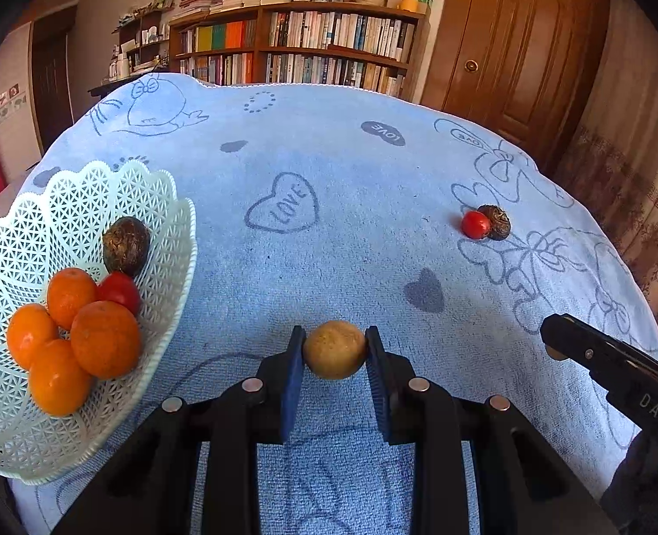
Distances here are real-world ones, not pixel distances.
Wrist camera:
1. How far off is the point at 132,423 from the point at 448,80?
155.6 cm
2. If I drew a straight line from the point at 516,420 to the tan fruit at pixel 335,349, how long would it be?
7.4 cm
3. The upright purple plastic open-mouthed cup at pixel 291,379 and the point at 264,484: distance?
No upright purple plastic open-mouthed cup in view, so I can't say.
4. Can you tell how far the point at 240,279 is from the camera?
15.9 cm
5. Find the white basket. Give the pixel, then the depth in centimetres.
171,261, 12.4 cm
